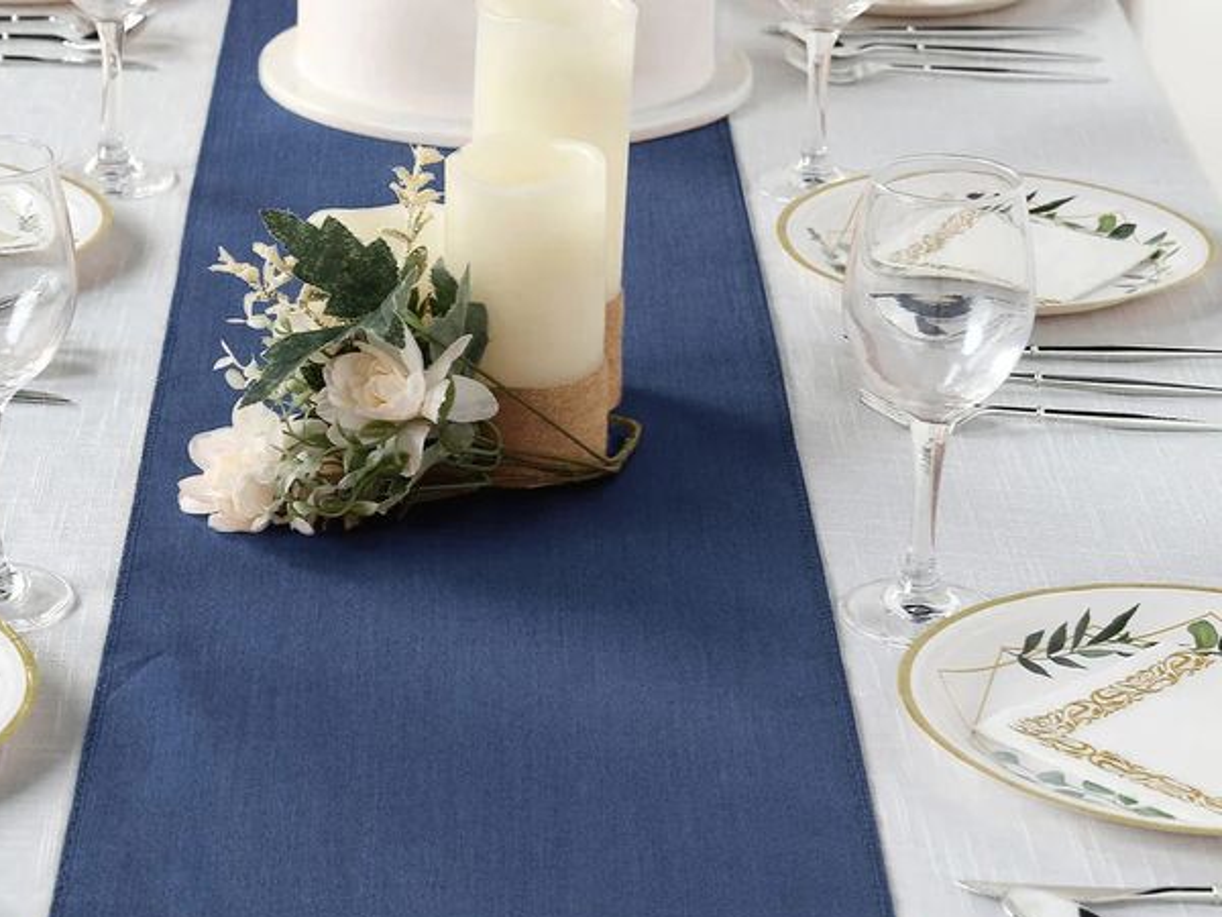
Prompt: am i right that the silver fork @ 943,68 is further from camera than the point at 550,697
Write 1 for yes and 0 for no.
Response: 1

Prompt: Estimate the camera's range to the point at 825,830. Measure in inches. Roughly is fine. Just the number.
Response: 57

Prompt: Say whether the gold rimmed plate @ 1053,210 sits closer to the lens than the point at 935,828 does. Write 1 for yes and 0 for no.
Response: 0

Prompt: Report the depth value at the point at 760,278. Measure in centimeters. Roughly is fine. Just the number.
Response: 186

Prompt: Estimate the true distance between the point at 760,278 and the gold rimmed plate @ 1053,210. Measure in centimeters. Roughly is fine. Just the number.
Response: 17

